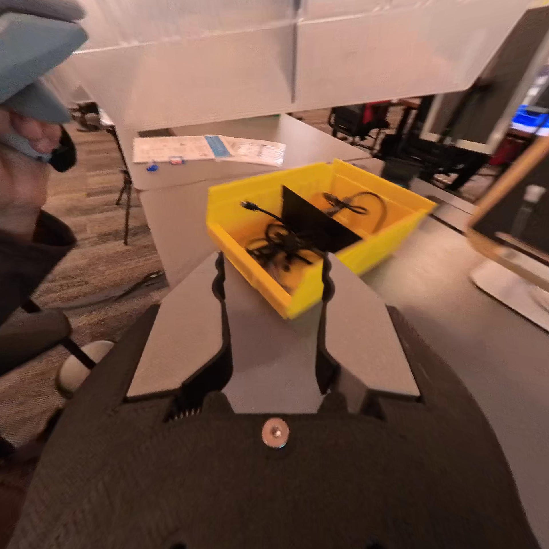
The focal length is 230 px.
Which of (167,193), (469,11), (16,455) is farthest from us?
(167,193)

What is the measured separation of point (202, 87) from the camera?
6.41 inches

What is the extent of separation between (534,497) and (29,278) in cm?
50.6

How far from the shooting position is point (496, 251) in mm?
320

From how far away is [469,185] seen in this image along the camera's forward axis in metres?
2.64

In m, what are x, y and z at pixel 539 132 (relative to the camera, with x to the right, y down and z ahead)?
(1.686, -0.900, 1.462)

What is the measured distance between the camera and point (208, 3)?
127 millimetres

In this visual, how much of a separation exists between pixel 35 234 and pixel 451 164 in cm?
241.4

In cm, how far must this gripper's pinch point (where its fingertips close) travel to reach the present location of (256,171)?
55.8

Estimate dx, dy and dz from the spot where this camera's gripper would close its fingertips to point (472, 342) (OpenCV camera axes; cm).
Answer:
(26.7, 10.7, 15.7)

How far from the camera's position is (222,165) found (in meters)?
0.65

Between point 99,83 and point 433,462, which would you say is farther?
point 99,83

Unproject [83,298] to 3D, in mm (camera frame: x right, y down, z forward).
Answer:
(-994, 124, 1198)

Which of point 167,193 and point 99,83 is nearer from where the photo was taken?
point 99,83

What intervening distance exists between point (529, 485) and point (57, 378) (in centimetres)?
128.3

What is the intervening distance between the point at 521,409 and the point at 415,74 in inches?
13.85

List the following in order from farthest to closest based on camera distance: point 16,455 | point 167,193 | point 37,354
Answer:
point 167,193 > point 37,354 > point 16,455

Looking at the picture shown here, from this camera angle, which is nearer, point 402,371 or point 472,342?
point 402,371

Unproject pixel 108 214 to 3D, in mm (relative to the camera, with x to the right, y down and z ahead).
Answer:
(-1245, -448, 1731)

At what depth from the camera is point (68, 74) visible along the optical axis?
149 millimetres

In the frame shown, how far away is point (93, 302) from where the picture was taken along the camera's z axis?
1.19 meters

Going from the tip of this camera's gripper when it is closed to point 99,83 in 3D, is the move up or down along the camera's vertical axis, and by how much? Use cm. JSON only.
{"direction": "up", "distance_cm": 11.1}

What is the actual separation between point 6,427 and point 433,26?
140.8 centimetres

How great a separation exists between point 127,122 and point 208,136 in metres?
0.74

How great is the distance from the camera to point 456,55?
166mm

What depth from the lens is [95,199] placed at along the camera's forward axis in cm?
187.3

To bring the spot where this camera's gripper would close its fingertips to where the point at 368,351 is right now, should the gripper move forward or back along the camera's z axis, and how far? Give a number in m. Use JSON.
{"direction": "back", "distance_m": 0.080}
